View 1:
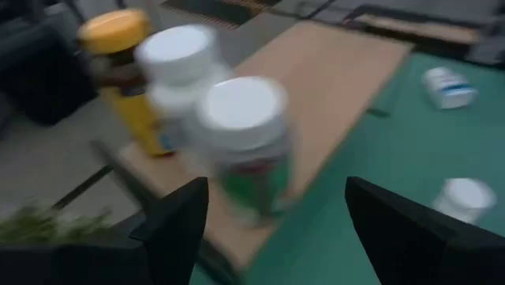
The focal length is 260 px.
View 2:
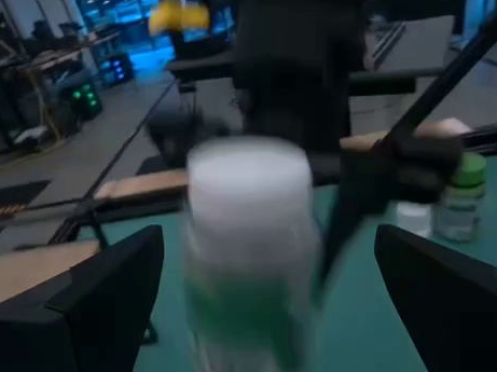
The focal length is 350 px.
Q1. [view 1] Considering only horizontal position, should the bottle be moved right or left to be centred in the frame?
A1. right

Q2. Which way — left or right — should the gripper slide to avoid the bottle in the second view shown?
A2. left

